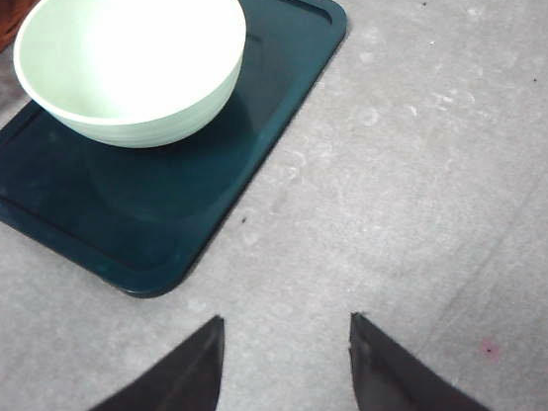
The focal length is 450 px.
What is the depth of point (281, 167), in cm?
29.5
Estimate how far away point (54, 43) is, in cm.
27.6
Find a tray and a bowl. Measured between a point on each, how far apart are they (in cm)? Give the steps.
Tray: at (133, 213), depth ~ 27.6 cm
Bowl: at (135, 65), depth ~ 31.3 cm
Gap across the image ~ 10.4 cm
Depth gap = 31.3 - 27.6 = 3.7 cm
Distance = sqrt(gap across the image**2 + depth gap**2) = sqrt(10.4**2 + 3.7**2) = 11.0 cm
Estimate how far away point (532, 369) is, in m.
0.241
